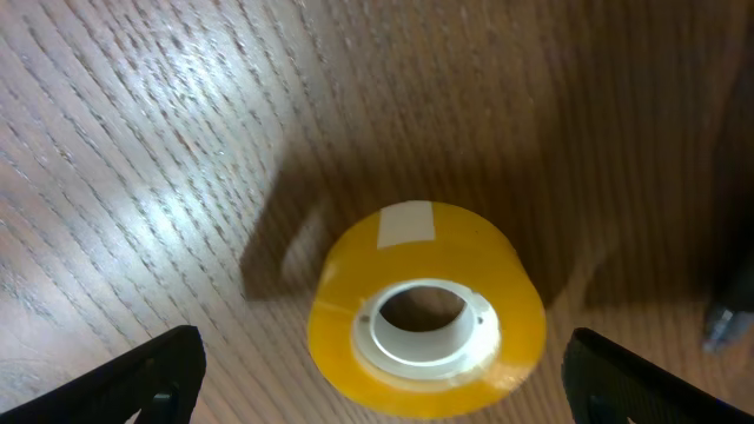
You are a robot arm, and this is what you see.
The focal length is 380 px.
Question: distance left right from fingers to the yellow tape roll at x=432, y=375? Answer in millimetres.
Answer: From here, 14 millimetres right.

